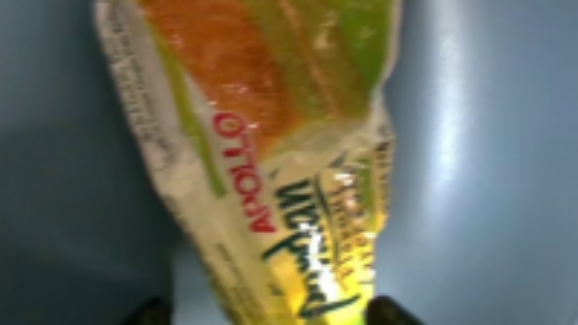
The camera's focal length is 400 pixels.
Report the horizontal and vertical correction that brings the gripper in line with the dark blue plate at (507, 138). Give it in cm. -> right: 6.8cm, up: 3.4cm
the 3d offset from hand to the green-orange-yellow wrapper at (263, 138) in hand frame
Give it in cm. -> right: 0.0cm, up: 4.3cm, forward: 0.5cm
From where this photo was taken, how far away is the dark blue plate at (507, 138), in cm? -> 10.9cm
